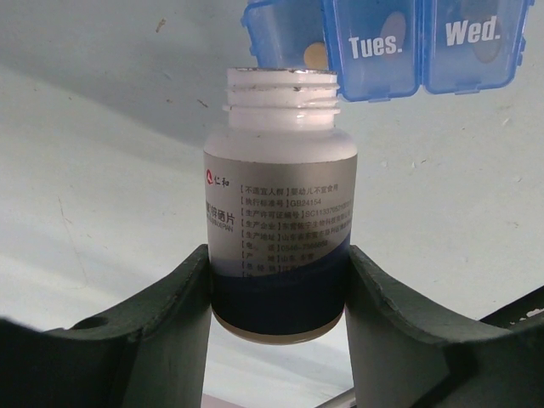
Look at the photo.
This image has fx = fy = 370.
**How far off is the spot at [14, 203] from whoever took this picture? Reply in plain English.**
I'd estimate 0.287 m.

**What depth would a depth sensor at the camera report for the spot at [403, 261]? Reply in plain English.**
Depth: 0.225 m.

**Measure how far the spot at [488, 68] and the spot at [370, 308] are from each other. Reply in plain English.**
About 0.084 m.

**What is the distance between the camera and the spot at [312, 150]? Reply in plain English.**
0.102 m from the camera.

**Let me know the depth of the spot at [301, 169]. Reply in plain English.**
The camera is 0.100 m from the spot at [301, 169].

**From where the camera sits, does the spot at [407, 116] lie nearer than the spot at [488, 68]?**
no

